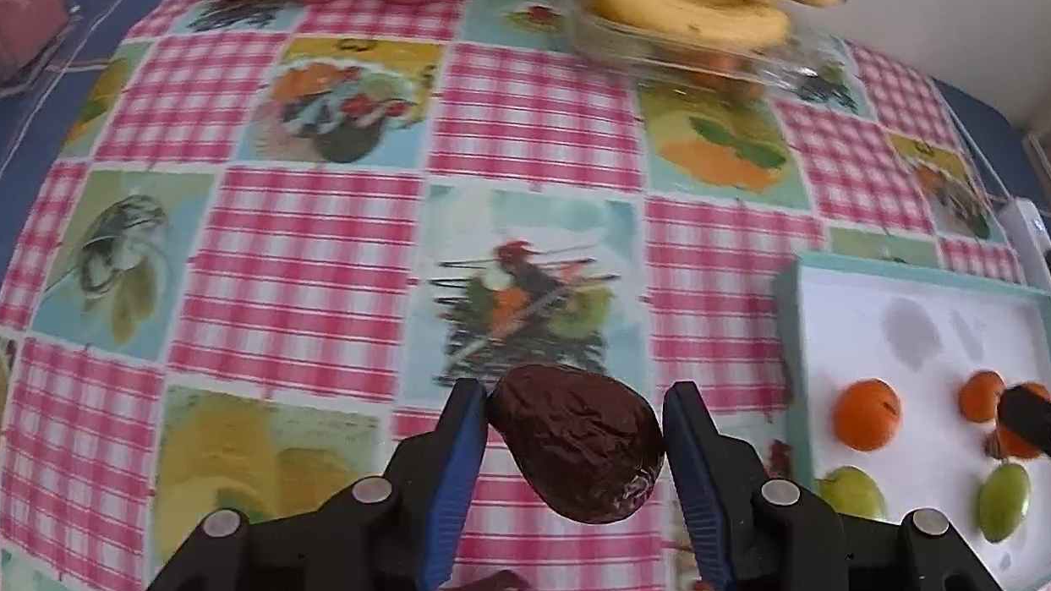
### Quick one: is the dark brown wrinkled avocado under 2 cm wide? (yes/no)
No

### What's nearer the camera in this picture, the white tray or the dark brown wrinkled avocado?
The dark brown wrinkled avocado

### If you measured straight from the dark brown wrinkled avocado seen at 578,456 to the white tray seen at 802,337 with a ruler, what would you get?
Around 17.8 cm

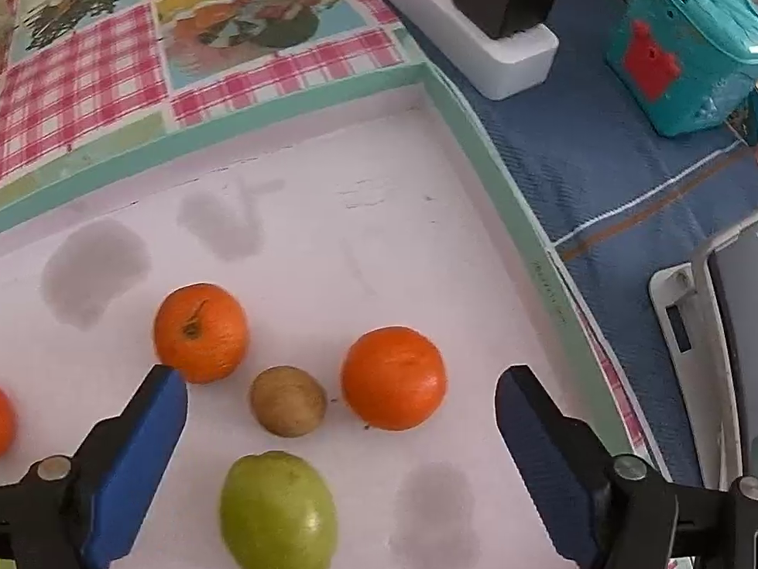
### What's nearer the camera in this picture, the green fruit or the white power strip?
The green fruit

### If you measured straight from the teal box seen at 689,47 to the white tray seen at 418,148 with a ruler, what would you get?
Around 15.8 cm

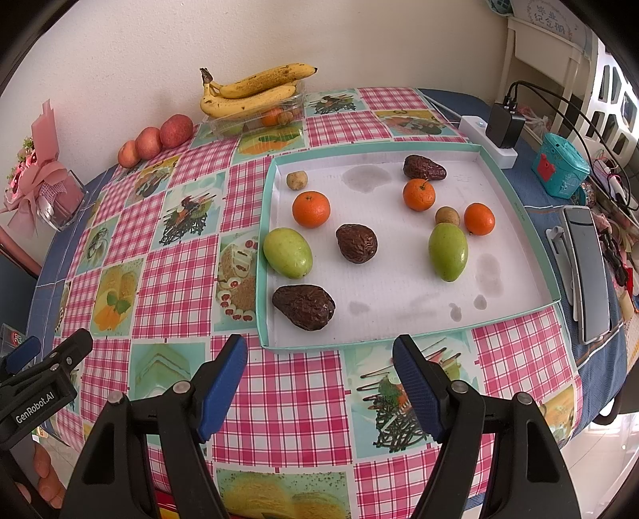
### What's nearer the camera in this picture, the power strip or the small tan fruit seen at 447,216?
The small tan fruit

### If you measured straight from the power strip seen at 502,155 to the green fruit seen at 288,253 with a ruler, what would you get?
Around 34.7 cm

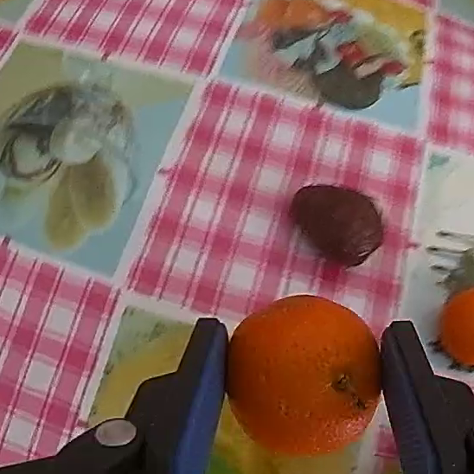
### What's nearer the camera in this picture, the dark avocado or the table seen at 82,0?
The dark avocado

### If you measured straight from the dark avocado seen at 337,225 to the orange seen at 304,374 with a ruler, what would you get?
Around 12.6 cm

